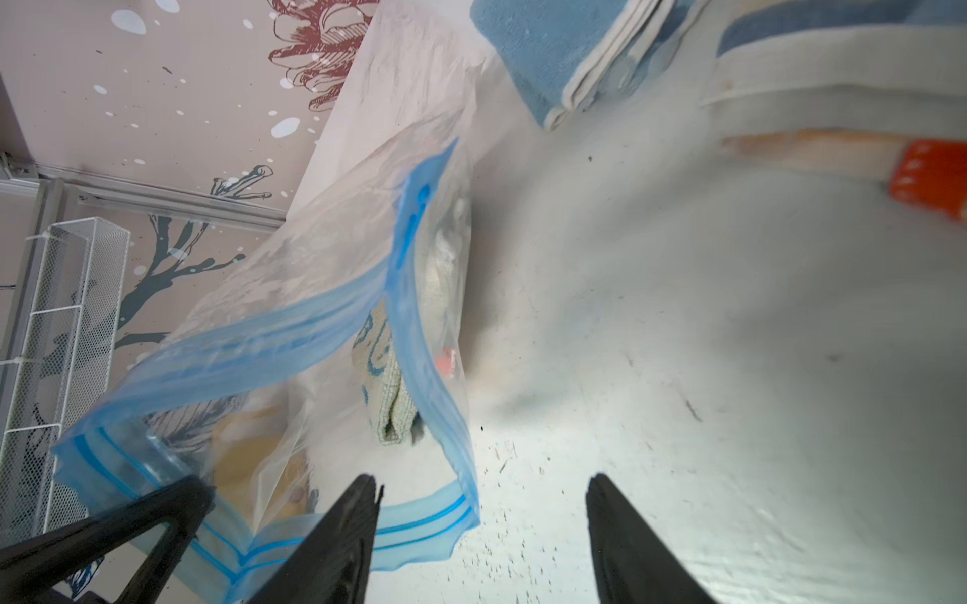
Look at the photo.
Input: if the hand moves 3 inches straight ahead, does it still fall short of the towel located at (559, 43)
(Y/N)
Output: Y.
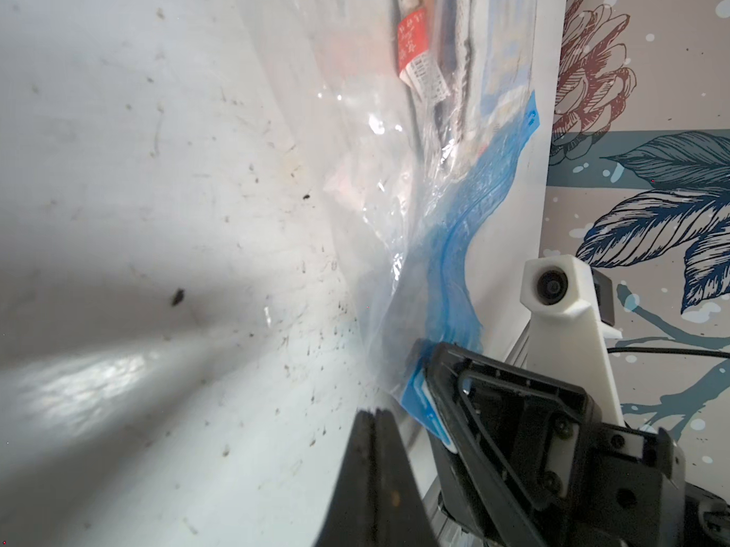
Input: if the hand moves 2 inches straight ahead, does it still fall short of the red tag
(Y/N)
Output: Y.
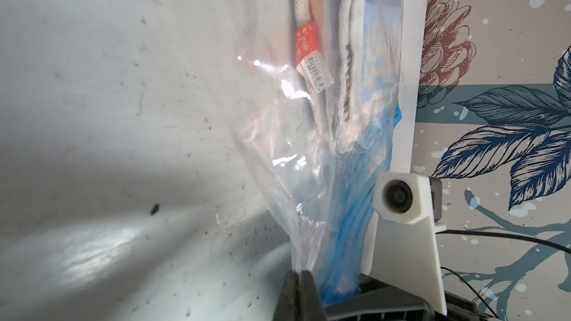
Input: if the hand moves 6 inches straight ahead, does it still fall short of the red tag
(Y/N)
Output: N.
